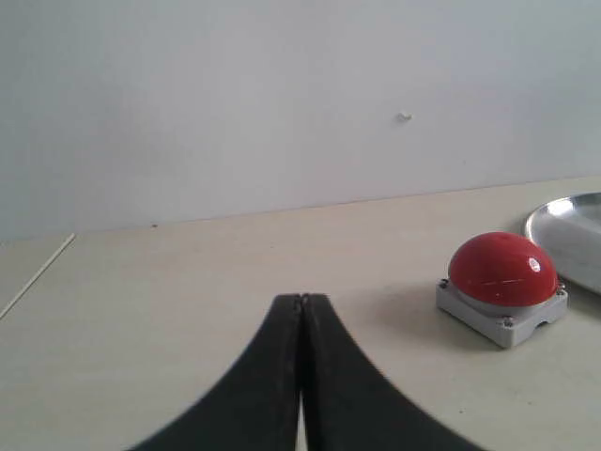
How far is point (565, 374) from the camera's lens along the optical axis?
0.369 meters

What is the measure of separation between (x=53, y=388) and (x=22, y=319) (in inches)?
5.75

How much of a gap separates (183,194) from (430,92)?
38.3 centimetres

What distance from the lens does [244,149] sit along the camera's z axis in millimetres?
663

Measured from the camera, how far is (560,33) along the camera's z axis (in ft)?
1.968

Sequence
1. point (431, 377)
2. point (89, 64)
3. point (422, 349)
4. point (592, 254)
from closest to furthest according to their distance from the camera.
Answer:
point (431, 377) → point (422, 349) → point (592, 254) → point (89, 64)

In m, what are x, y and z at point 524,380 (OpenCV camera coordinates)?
(0.178, 0.138, 0.369)

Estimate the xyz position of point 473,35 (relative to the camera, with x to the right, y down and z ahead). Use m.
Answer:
(0.224, -0.218, 0.599)

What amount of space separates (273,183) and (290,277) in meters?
0.191

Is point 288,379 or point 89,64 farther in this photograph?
point 89,64

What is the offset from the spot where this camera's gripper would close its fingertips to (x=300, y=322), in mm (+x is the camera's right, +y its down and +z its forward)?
(-1, -7, -21)

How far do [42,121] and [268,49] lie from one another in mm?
323

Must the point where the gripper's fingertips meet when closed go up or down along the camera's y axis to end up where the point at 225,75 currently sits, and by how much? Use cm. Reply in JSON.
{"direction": "up", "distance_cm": 20.3}

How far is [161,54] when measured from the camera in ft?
1.964

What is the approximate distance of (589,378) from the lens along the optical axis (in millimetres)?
362

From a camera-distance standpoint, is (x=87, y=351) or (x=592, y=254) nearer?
(x=87, y=351)

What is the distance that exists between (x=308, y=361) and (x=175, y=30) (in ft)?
1.883

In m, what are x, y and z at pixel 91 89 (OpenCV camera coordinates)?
(-0.275, -0.153, 0.618)

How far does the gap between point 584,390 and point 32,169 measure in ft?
2.306

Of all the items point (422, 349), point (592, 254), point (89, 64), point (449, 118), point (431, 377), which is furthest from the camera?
point (449, 118)

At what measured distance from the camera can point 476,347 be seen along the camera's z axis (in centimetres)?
40.7

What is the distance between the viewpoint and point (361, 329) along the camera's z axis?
1.461ft

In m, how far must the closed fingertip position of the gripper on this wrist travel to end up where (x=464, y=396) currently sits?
0.296

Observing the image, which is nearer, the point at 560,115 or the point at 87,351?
the point at 87,351

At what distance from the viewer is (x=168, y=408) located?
0.386 m

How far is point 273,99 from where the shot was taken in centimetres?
63.0

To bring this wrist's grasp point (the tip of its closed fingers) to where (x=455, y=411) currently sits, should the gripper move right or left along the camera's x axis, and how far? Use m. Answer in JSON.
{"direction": "right", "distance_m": 0.116}
